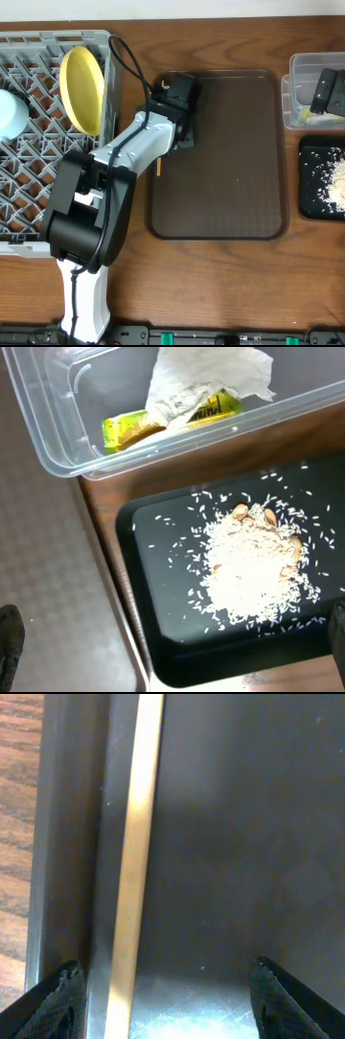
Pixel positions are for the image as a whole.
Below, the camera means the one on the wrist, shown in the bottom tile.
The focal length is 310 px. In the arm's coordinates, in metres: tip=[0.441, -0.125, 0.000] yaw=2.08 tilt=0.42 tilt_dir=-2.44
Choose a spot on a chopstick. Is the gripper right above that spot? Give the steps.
Chopstick: at (136, 838)
Spot straight below the gripper: (161, 969)
Gap right in the image ≈ -0.007 m
Gap up in the image ≈ 0.042 m
Image right, in the arm's axes = (cos(yaw), sin(yaw)) = (cos(2.08), sin(2.08)) = (-0.487, 0.873)
Image up, in the arm's axes = (-sin(yaw), cos(yaw)) = (-0.873, -0.487)
Move = gap right × image right + gap up × image up = -0.007 × (-0.487, 0.873) + 0.042 × (-0.873, -0.487) = (-0.033, -0.027) m
Target = tip + move = (0.441, -0.125) + (-0.033, -0.027) = (0.408, -0.152) m
Length of the move = √((-0.033)² + (-0.027)²) = 0.043 m
Lined up (within 0.02 m)? 0.043 ≥ 0.02, so no
